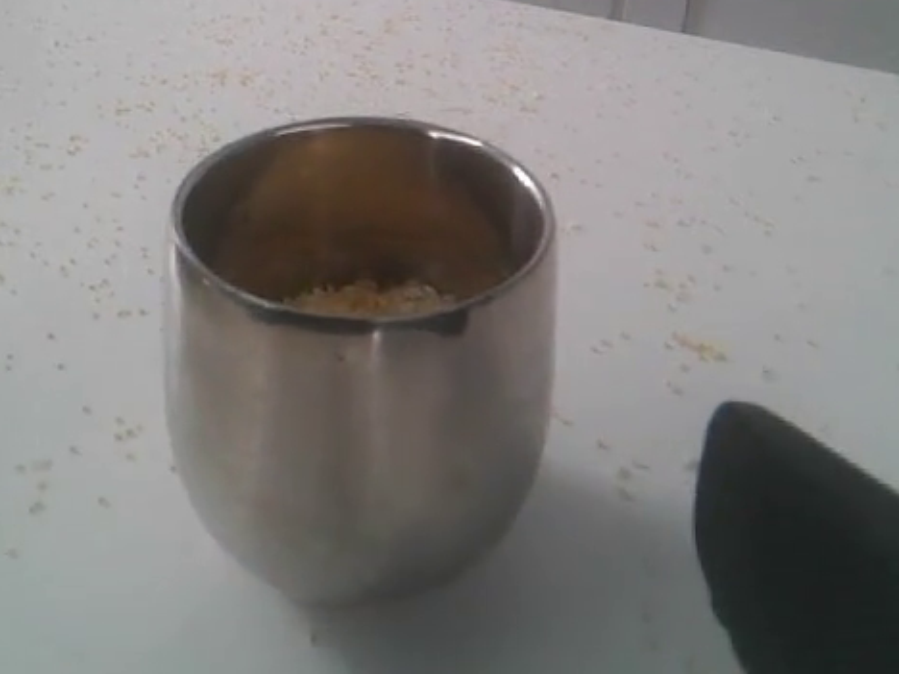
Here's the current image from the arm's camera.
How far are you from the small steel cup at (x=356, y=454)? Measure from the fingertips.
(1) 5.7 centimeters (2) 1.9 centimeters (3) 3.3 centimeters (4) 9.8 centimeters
3
